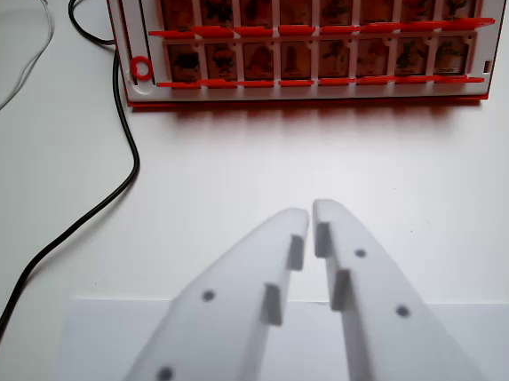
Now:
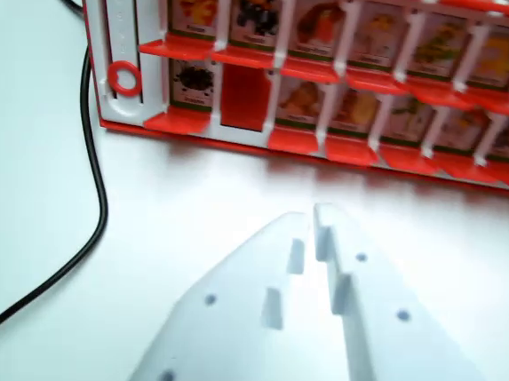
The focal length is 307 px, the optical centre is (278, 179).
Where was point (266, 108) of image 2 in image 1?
[237, 70]
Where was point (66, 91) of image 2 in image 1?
[102, 93]
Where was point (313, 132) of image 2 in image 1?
[272, 82]
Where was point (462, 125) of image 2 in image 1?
[371, 57]
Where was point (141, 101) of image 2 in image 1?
[153, 82]
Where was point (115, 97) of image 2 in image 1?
[136, 83]
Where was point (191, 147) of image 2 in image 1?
[192, 110]
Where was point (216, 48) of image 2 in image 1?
[196, 35]
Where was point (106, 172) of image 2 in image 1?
[135, 138]
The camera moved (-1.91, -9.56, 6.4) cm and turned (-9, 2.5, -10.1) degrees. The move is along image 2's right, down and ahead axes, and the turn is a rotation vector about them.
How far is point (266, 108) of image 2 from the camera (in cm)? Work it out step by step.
In image 1: (237, 70)
Lens distortion: small
With the camera's turn undone = (237, 70) rotated by (9, -2.5, 10.1) degrees = (246, 4)
Shift in y = 4 - 108 = -104 px
Pixels from centre = 4 - 179 = -175 px
Depth = (focal length * move down - pixels from centre * move ahead) / shift = (307 * (-9.56) - (-175) * 6.4) / (-104) = (-2934.92 - (-1120)) / (-104) = -1814.92 / (-104) = 17.5 cm
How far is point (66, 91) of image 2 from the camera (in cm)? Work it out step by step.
In image 1: (102, 93)
Lens distortion: small
With the camera's turn undone = (102, 93) rotated by (9, -2.5, 10.1) degrees = (95, 1)
Shift in y = 1 - 91 = -90 px
Pixels from centre = 1 - 179 = -178 px
Depth = (focal length * move down - pixels from centre * move ahead) / shift = (307 * (-9.56) - (-178) * 6.4) / (-90) = (-2934.92 - (-1139.2)) / (-90) = -1795.72 / (-90) = 20.0 cm
